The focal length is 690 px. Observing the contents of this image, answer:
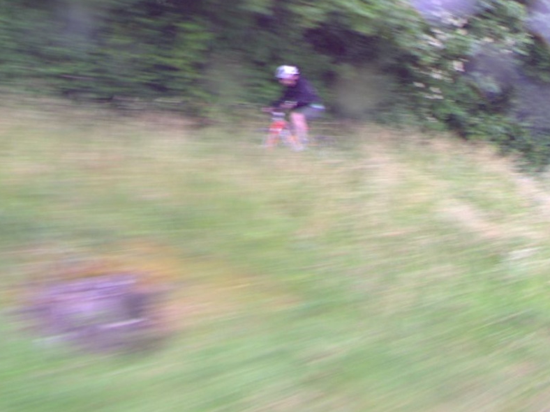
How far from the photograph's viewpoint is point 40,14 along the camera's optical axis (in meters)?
9.77

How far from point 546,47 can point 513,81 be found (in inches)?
39.8

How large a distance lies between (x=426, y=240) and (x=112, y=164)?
3.00 meters

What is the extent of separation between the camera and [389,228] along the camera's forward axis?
279 inches

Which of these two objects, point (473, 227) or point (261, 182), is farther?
point (261, 182)

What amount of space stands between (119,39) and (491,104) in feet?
32.2

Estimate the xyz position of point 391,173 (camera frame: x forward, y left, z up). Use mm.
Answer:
(8329, -1300, 367)

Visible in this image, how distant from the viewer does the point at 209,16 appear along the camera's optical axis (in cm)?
1188

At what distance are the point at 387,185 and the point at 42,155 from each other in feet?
13.0

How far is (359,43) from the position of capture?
1659 cm

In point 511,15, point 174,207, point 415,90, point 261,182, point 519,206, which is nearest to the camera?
point 174,207

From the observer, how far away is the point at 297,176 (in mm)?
7781

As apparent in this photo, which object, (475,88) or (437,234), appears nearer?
(437,234)

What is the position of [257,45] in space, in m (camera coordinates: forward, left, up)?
(12.34, 0.32, 2.75)

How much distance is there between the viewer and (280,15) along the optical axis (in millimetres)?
14076

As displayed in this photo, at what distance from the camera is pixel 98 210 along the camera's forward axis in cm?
595

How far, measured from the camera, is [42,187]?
18.5 feet

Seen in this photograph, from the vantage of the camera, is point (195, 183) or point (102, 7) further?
point (102, 7)

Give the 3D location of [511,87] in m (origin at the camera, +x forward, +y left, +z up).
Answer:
(16.70, -5.29, 2.63)

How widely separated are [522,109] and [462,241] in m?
11.9

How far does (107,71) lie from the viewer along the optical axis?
10360 millimetres

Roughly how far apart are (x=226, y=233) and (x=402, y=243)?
1640 millimetres

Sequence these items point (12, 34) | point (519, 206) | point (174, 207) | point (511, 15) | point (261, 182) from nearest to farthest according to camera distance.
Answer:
1. point (174, 207)
2. point (261, 182)
3. point (519, 206)
4. point (12, 34)
5. point (511, 15)
